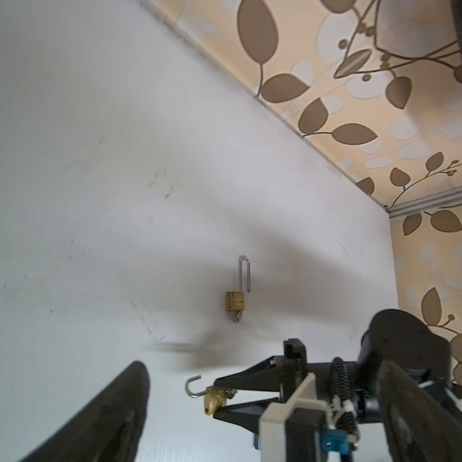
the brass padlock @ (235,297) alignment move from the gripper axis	39 mm to the left, then 170 mm down
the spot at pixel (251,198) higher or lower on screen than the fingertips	higher
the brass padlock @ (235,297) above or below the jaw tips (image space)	above
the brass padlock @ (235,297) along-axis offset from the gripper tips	244 mm
